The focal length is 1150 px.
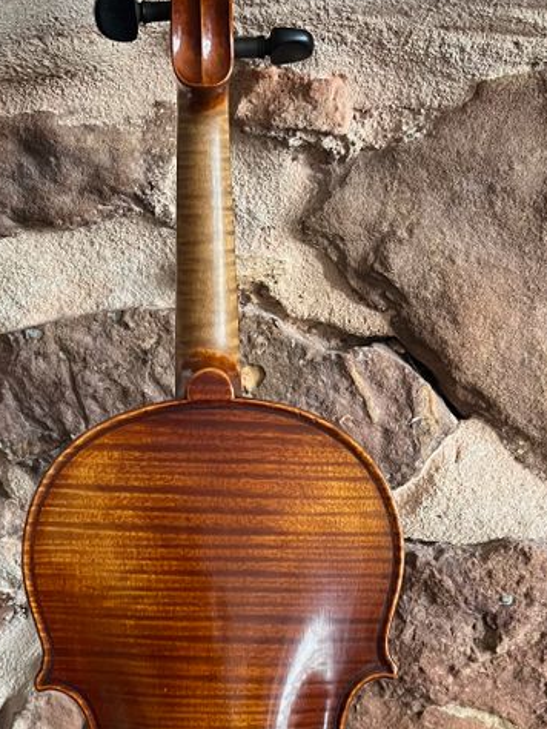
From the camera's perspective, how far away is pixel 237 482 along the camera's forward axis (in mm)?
708

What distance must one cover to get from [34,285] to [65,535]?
35 centimetres

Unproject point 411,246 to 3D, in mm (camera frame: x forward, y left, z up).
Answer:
(933, -109, 92)

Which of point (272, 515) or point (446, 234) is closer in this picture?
point (272, 515)

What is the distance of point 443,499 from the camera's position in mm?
966

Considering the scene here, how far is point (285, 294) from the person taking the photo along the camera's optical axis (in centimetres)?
97

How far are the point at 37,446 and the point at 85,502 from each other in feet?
0.99

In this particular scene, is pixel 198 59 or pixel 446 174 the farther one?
pixel 446 174

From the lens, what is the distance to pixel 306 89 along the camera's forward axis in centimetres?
95

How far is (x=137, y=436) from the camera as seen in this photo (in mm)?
711

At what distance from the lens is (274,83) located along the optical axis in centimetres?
95

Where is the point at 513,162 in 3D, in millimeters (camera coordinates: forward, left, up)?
(922, -187, 156)

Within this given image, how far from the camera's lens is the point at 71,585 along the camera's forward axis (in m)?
0.71

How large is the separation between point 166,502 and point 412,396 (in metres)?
0.31

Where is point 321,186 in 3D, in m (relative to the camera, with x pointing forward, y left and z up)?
(0.96, -0.04, 0.14)

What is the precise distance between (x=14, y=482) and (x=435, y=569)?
38 centimetres

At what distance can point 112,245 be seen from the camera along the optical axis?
3.25 feet

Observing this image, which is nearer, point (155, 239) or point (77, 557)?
point (77, 557)

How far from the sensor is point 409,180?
939 mm

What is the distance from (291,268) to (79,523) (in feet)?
1.13

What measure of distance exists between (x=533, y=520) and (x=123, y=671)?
0.41 meters
